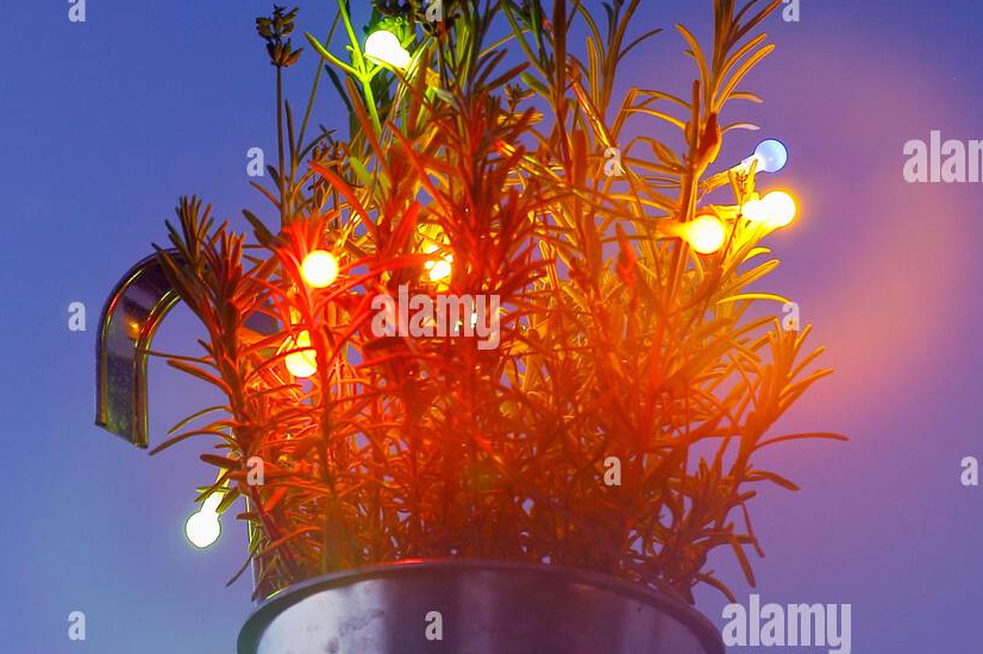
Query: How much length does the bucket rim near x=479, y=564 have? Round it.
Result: Roughly 0.12 m at its longest.
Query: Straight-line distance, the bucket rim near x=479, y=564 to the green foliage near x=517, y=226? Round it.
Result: Straight line: 0.11 m.
